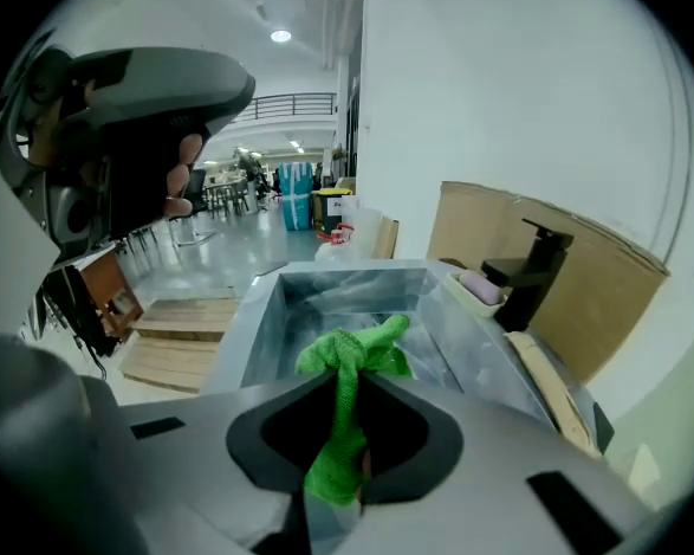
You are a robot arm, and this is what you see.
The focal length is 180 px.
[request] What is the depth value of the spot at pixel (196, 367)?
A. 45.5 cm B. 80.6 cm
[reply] B.
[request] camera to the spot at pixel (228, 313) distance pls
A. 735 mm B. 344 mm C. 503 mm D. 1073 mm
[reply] D.
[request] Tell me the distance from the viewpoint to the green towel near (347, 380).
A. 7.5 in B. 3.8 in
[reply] B.
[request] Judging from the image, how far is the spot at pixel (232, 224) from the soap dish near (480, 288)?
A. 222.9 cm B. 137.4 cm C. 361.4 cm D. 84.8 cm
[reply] C.
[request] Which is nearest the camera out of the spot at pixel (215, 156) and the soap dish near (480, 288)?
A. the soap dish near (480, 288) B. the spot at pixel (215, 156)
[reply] A.
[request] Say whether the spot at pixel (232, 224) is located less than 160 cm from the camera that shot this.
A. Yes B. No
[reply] B.
